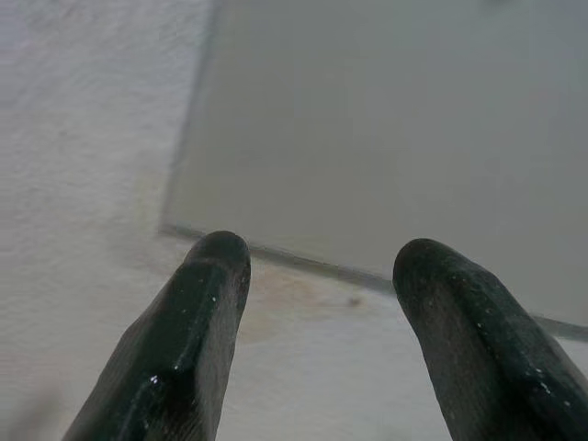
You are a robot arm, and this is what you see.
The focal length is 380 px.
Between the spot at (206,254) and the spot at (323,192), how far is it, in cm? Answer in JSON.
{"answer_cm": 8.2}

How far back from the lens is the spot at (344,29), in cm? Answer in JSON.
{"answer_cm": 13.0}

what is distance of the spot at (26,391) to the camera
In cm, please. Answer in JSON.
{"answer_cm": 20.3}

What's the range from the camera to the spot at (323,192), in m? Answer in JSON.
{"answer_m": 0.156}

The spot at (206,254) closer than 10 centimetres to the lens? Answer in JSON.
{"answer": true}

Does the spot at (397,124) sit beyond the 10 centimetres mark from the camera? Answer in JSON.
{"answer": true}

